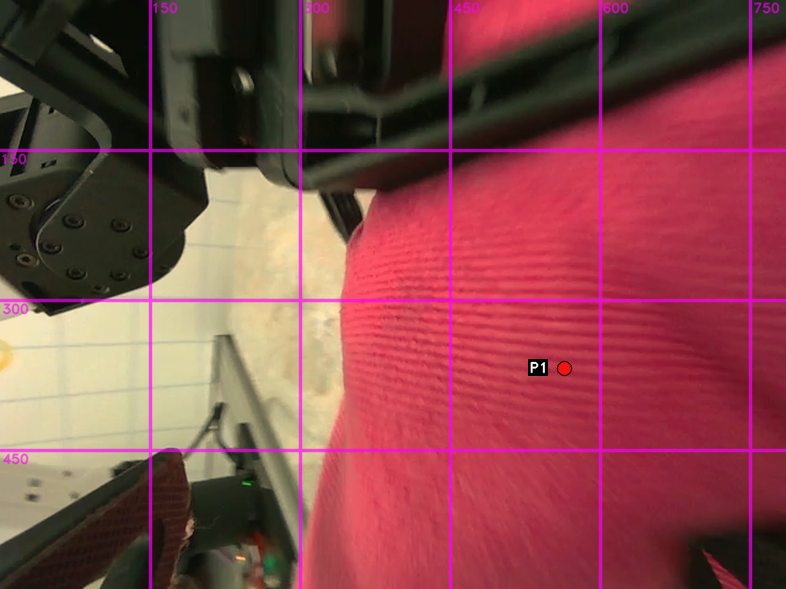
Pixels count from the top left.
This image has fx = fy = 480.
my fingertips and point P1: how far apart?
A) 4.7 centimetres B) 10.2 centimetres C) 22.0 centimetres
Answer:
A
